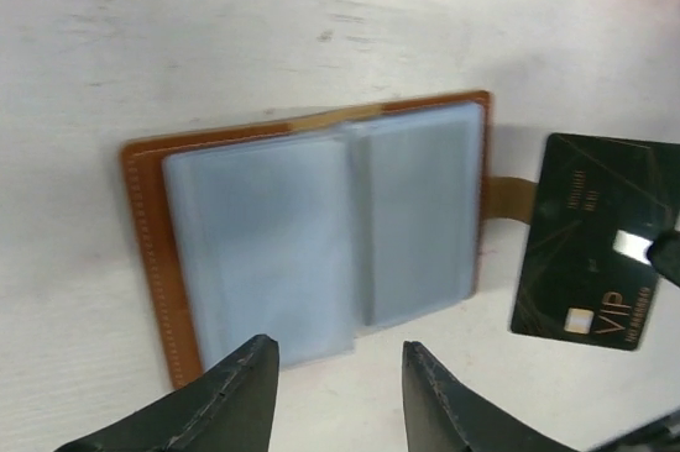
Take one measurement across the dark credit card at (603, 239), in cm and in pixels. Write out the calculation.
Physical span ≈ 8.1 cm
Endpoints: (584, 342), (623, 139)
Span in the image = sqrt((623 - 584)^2 + (342 - 139)^2) = 207 px
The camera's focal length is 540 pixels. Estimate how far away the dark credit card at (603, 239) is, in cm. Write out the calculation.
Depth = focal length * physical span / span in the image = 540 * 8.1 / 207 = 21.1 cm
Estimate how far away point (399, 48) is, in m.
0.207
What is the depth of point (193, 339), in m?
0.208
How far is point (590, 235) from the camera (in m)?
0.205
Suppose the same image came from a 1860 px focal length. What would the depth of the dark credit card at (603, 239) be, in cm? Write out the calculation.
Depth = focal length * physical span / span in the image = 1860 * 8.1 / 207 = 72.8 cm
